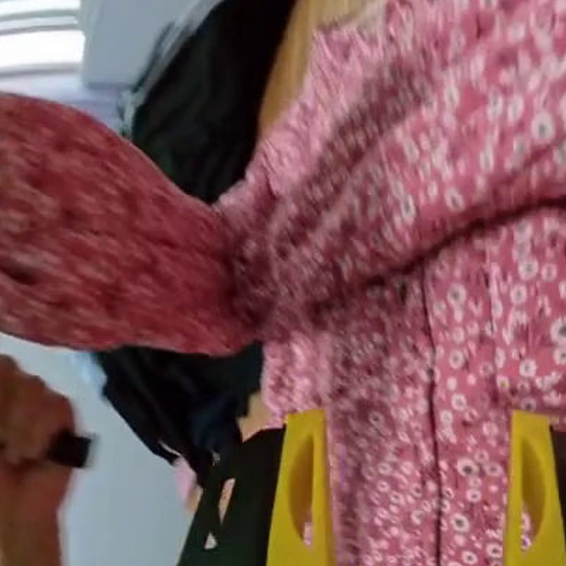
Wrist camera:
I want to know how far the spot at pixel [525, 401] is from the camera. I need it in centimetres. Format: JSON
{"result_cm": 20.0}

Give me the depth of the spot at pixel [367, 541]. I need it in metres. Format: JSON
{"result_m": 0.333}

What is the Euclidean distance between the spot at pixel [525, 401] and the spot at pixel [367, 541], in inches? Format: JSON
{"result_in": 9.5}

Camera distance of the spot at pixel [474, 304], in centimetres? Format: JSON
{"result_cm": 25.4}

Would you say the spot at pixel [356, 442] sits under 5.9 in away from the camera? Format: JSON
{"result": false}

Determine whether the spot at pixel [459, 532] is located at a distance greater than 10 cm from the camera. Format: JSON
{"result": true}

